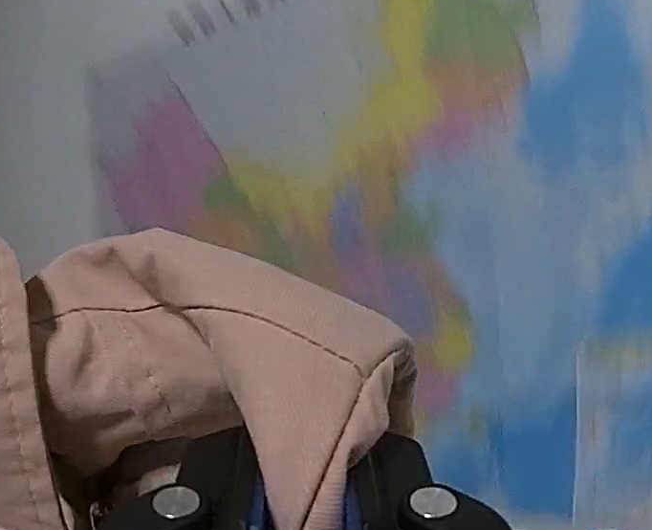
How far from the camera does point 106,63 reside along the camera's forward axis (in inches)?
38.70

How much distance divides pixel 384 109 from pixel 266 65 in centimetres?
19.5

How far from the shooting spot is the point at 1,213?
4.615 ft

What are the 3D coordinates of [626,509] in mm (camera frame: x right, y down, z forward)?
(297, 239, 494)

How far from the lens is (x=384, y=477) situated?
0.089m

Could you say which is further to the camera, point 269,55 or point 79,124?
point 79,124

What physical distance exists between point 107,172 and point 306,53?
1.665 ft

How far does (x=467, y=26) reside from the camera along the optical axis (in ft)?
1.785

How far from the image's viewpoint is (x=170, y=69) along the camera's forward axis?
85.9cm

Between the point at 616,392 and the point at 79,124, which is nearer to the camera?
the point at 616,392

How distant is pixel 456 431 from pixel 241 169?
0.433 metres

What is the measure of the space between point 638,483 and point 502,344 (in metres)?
0.199

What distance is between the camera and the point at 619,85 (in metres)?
0.460

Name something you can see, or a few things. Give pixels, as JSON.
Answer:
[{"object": "pink garment", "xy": [200, 352]}]

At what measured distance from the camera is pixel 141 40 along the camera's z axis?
2.969ft

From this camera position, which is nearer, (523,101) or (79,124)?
(523,101)

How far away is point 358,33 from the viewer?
629mm

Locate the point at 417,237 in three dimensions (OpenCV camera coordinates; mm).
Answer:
(96, -28, 618)
